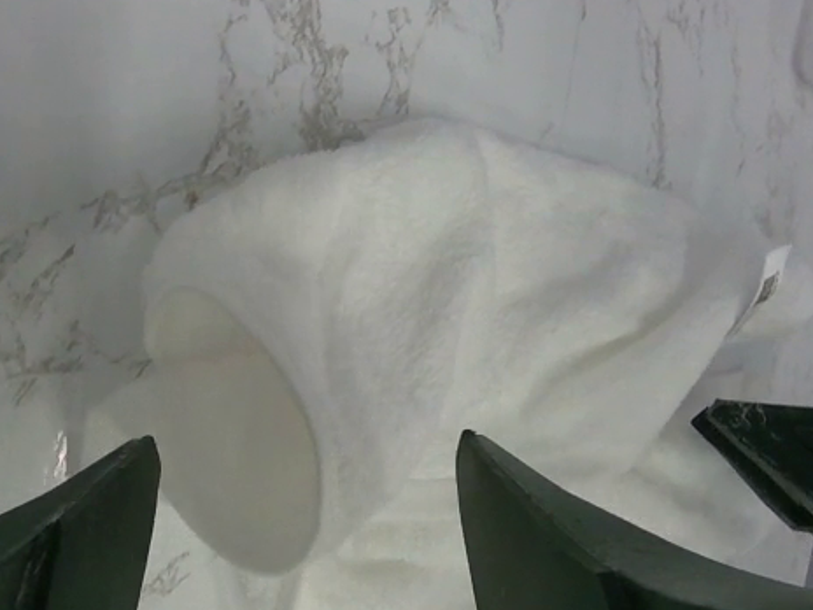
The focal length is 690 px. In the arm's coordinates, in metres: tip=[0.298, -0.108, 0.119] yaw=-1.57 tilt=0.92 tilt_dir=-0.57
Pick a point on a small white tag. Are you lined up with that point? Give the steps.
Small white tag: pixel (775, 262)
Going straight down, the gripper lands at: (123, 386)
Offset right in the image ≈ 0.297 m
Offset up in the image ≈ 0.043 m
Image right, in the arm's axes = (cos(yaw), sin(yaw)) = (cos(-1.57), sin(-1.57)) = (0.001, -1.000)
Image up, in the arm's axes = (-sin(yaw), cos(yaw)) = (1.000, 0.001)
Move = offset right · image right + offset up · image up = 0.297 · (0.001, -1.000) + 0.043 · (1.000, 0.001) = (0.043, -0.297) m
Target = tip + move = (0.298, -0.108) + (0.043, -0.297) = (0.341, -0.405) m
Distance to move = √(0.043² + (-0.297)²) = 0.300 m
Lined up (within 0.02 m)? 0.300 ≥ 0.02, so no
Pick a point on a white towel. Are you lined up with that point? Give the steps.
White towel: pixel (431, 279)
Going straight down, the gripper lands at: (123, 386)
Offset right in the image ≈ 0.097 m
Offset up in the image ≈ 0.036 m
Image right, in the arm's axes = (cos(yaw), sin(yaw)) = (cos(-1.57), sin(-1.57)) = (0.001, -1.000)
Image up, in the arm's axes = (-sin(yaw), cos(yaw)) = (1.000, 0.001)
Move = offset right · image right + offset up · image up = 0.097 · (0.001, -1.000) + 0.036 · (1.000, 0.001) = (0.036, -0.097) m
Target = tip + move = (0.298, -0.108) + (0.036, -0.097) = (0.334, -0.205) m
Distance to move = √(0.036² + (-0.097)²) = 0.103 m
Lined up (within 0.02 m)? 0.103 ≥ 0.02, so no
